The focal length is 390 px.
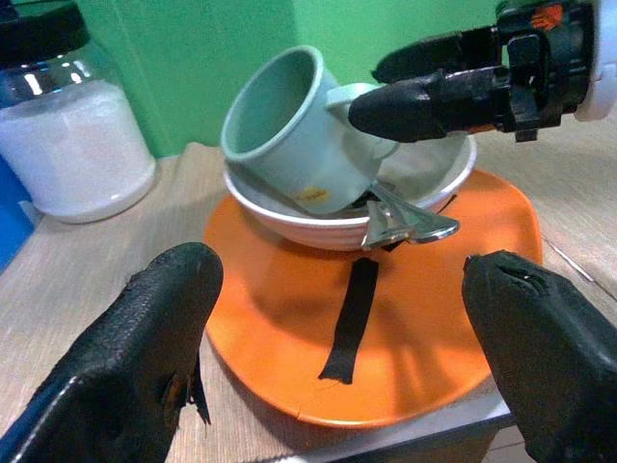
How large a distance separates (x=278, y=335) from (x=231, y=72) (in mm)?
272

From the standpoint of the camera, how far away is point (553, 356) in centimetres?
6.8

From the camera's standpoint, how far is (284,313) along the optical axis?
0.239 m

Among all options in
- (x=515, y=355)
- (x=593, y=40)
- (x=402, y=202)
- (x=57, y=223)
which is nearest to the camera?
(x=515, y=355)

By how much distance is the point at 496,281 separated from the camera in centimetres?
8.6

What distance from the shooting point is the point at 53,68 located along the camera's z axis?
27.7cm

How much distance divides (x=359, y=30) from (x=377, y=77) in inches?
7.16

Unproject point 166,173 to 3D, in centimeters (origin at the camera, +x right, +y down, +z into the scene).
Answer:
(-15.0, -6.0, 40.6)

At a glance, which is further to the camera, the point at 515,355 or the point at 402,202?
the point at 402,202

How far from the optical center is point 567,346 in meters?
0.065

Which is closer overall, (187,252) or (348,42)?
(187,252)

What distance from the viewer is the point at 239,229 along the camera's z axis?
294 millimetres

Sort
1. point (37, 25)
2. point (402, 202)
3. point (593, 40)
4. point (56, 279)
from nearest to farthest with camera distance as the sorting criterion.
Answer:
1. point (593, 40)
2. point (402, 202)
3. point (37, 25)
4. point (56, 279)

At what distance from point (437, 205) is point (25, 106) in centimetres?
29.4

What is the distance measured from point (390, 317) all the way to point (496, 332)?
0.150m

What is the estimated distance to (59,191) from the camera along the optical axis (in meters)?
0.317

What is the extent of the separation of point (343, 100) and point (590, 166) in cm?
26.0

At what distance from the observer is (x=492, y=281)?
3.46 inches

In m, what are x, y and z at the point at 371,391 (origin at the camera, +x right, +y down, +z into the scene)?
(0.030, 0.079, 0.196)

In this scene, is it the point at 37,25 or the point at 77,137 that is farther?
the point at 77,137

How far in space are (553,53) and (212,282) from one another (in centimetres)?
15.2

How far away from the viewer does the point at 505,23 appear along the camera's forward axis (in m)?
0.168

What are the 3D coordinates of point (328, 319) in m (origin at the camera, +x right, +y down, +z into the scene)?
(0.010, 0.053, 0.236)
